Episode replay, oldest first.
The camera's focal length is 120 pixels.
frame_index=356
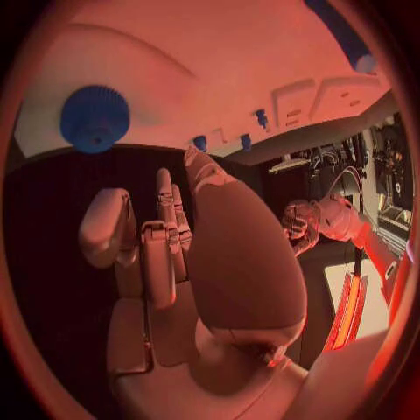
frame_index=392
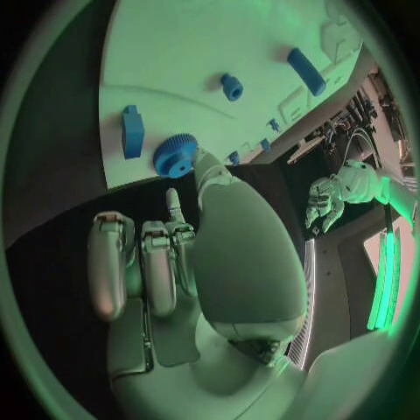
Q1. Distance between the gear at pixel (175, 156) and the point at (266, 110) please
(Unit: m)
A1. 0.149

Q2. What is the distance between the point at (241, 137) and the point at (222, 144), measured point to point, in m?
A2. 0.039

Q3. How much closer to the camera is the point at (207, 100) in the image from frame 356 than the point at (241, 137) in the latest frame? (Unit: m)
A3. 0.092

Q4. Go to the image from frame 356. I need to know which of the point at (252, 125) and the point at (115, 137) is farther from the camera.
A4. point at (252, 125)

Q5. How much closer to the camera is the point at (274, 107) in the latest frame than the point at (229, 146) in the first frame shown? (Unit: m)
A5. 0.117

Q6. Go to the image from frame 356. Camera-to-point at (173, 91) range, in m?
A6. 0.082

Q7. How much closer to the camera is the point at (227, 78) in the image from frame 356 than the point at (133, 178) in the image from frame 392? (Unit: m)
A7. 0.065

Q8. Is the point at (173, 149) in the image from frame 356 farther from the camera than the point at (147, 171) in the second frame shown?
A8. yes

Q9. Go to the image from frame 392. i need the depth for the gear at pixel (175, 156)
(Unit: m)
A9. 0.128

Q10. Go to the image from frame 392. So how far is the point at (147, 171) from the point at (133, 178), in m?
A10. 0.021

